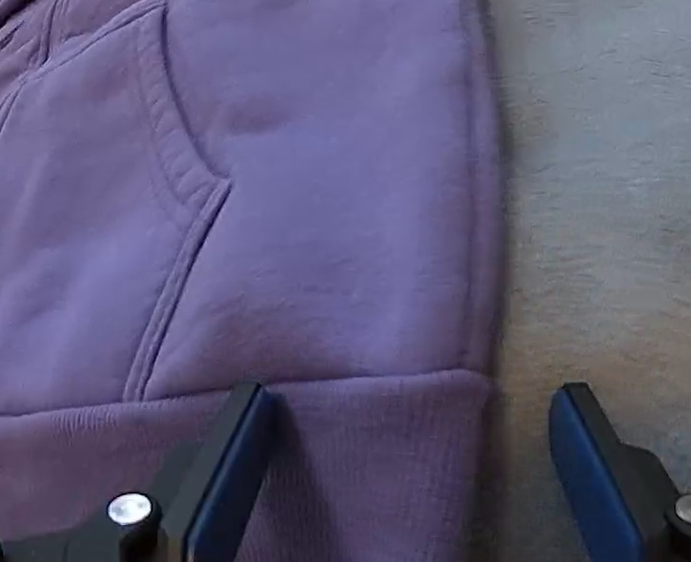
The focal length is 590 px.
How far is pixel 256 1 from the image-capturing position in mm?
199

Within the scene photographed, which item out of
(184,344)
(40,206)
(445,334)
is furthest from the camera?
(40,206)

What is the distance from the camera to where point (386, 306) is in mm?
114

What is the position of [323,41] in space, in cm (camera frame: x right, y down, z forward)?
(-0.8, -7.4, 17.0)

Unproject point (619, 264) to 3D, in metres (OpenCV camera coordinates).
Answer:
(0.057, -0.003, 0.112)

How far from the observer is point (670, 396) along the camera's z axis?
0.096 metres

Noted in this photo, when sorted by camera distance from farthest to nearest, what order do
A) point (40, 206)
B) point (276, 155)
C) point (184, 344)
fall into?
1. point (40, 206)
2. point (276, 155)
3. point (184, 344)

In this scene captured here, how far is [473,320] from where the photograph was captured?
109 mm

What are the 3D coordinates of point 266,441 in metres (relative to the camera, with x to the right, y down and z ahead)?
(-0.015, 0.030, 0.107)

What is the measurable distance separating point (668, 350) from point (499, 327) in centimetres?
3.5

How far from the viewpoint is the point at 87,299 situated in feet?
0.533

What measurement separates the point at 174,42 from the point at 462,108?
135 mm

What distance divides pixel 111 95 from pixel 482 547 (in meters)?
0.206

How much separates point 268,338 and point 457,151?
57 mm

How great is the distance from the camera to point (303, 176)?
0.479 feet

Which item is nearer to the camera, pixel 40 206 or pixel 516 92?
pixel 516 92

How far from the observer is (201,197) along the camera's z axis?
0.162 meters

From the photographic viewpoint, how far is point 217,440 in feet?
0.310

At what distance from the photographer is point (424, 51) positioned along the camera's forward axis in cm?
14.2

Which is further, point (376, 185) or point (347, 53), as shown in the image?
point (347, 53)

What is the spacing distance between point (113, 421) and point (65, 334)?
45 millimetres
